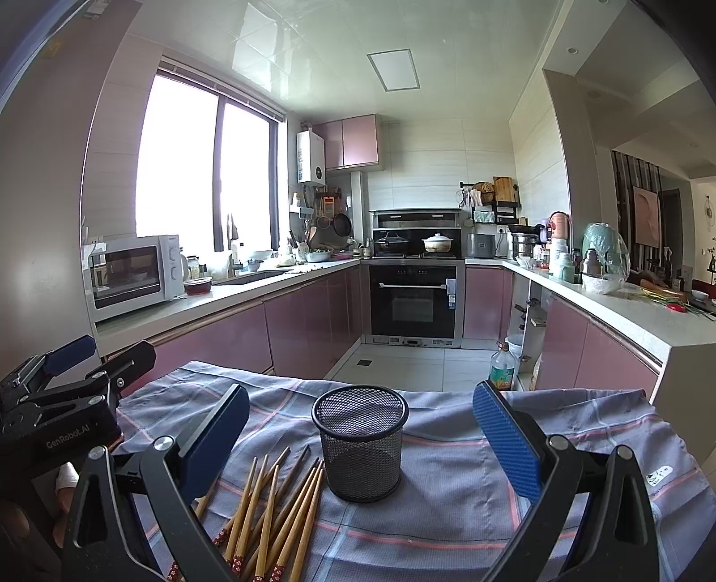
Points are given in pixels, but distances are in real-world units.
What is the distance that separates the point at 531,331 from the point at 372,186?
2138 mm

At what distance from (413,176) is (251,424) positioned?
2.806 m

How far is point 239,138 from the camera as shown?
5.575ft

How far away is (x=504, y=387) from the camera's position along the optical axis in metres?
1.545

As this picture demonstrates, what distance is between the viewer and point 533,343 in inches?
57.33

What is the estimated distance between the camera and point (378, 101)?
2015 mm

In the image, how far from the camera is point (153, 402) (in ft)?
1.202

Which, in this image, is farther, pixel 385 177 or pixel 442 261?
pixel 385 177

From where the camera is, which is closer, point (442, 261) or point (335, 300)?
point (335, 300)

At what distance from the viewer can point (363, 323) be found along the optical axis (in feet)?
8.354

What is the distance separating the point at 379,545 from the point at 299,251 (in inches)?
89.31

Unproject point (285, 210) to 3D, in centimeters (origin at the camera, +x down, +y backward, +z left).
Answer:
(-88.4, -226.9, 65.8)

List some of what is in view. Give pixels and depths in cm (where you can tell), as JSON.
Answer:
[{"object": "chopsticks", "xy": [277, 514], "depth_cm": 20.7}, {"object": "mesh cup", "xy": [360, 447]}, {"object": "checked cloth", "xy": [474, 489], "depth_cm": 22.5}]

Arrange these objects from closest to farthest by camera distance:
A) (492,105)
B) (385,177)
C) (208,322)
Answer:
1. (208,322)
2. (492,105)
3. (385,177)

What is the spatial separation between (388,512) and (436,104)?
9.422ft

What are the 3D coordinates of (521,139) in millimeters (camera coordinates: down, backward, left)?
(-1588, -1868, -1506)

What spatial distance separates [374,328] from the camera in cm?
253.3

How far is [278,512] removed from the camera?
8.27 inches
